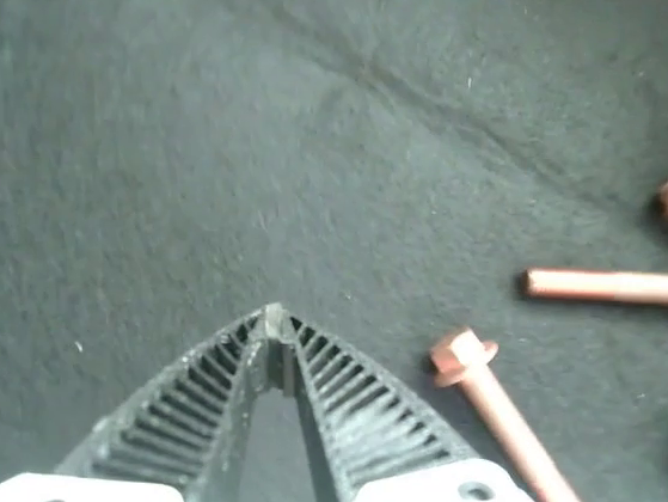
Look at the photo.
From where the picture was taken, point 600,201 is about 18.1 centimeters away.
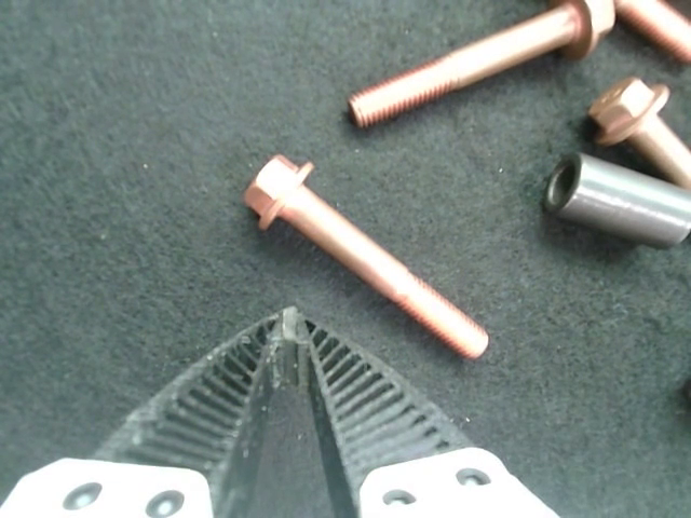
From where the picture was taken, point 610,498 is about 13.4 centimeters away.
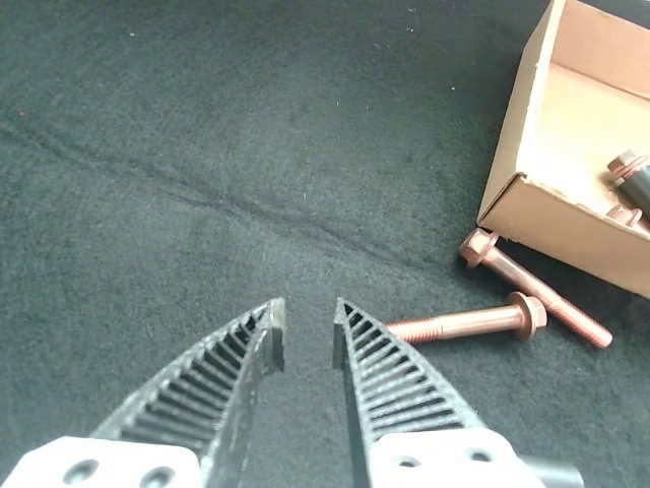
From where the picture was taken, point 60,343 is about 16.0 centimeters away.
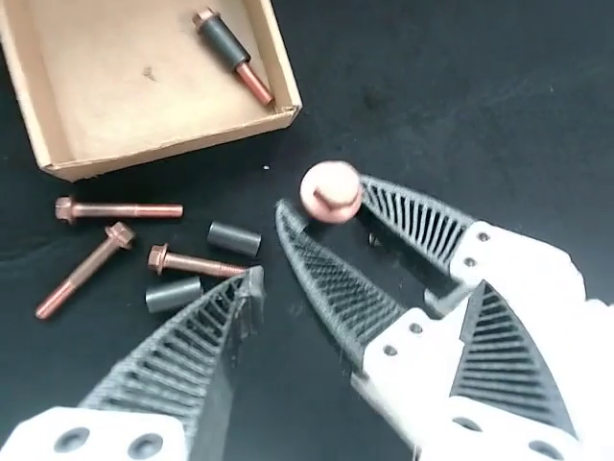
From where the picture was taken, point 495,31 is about 34.5 centimeters away.
